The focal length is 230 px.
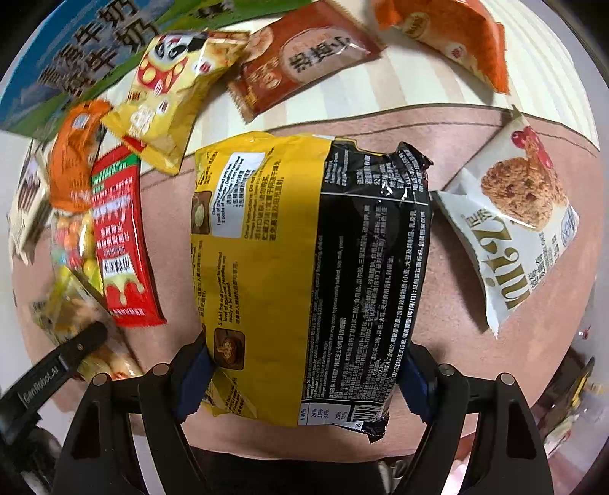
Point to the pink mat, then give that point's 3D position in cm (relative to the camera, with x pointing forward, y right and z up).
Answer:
[456, 144], at (11.0, 8.8, 6.7)

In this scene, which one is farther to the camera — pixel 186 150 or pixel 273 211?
pixel 186 150

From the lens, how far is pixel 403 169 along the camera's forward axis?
2.75 inches

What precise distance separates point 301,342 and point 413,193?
6.1cm

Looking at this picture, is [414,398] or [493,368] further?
[493,368]

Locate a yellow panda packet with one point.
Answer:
[171, 88]

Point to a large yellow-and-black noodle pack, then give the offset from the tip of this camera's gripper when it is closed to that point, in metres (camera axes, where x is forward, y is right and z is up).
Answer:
[304,266], offset (-0.058, -0.003, 0.033)

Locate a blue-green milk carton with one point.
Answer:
(83, 50)

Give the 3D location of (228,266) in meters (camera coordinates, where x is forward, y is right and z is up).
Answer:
(0.074, -0.027, -0.003)

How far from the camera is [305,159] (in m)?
0.07

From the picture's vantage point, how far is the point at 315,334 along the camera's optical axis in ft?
0.25

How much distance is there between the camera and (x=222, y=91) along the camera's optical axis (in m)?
0.13

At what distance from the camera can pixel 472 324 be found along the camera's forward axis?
0.12 meters

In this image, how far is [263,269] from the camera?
7.2 cm

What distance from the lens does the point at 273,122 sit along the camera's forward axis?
0.408 ft

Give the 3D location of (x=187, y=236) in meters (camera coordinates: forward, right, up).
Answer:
(0.139, -0.081, 0.013)

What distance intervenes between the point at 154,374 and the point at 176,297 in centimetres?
9.6

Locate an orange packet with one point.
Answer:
(449,34)

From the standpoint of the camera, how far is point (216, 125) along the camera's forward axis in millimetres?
129

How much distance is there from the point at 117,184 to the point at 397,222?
0.667 ft

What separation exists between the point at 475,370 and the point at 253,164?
177mm

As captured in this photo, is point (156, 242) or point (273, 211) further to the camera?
point (156, 242)

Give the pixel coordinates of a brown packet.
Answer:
(304, 57)
